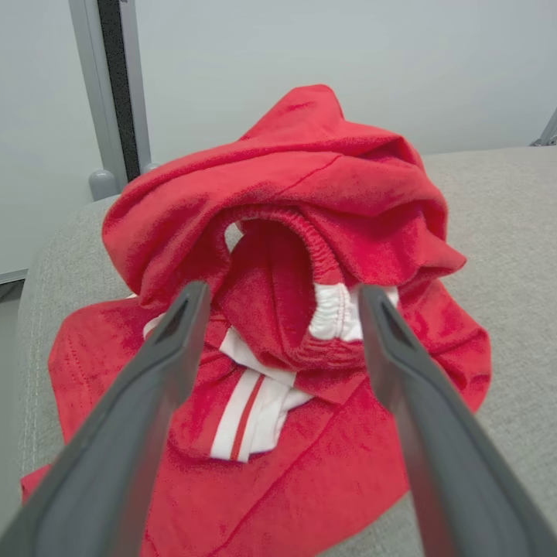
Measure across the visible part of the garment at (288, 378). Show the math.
True span ≈ 17.2 cm
Edge pixels: (166, 165), (370, 521)
Apparent span = sqrt((370 - 166)^2 + (521 - 165)^2) = 410 px
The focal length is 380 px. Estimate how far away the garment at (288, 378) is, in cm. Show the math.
Distance from the camera = focal length * true span / apparent span = 380 * 17.2 / 410 = 15.9 cm
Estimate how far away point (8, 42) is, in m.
0.427
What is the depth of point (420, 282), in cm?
18.2
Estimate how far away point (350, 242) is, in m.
0.154
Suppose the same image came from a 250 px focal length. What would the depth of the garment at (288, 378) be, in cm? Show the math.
Distance from the camera = focal length * true span / apparent span = 250 * 17.2 / 410 = 10.5 cm
